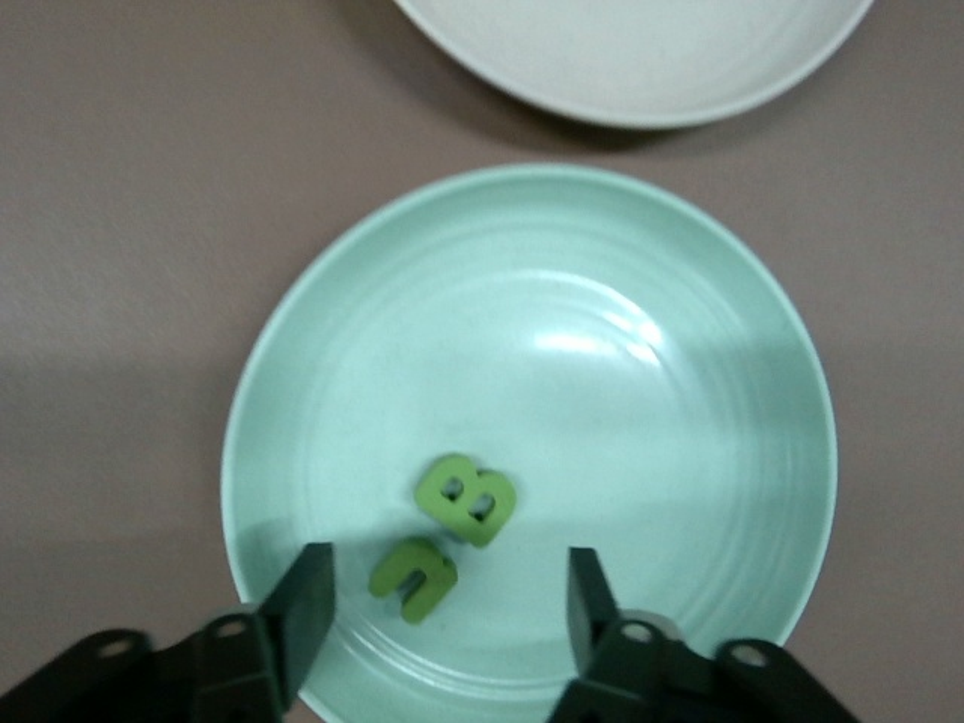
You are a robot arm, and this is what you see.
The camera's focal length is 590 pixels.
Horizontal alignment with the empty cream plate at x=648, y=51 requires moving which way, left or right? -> right
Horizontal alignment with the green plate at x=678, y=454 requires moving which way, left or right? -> right
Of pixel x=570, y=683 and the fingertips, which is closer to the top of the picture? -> the fingertips
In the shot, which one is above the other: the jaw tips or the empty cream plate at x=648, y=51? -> the empty cream plate at x=648, y=51
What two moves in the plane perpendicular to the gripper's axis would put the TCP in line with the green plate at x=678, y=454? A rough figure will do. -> right by 8 cm, then up by 3 cm
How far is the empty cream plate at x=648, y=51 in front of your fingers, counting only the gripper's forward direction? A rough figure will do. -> roughly 5 cm
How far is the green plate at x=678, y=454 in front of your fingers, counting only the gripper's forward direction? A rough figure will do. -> roughly 5 cm
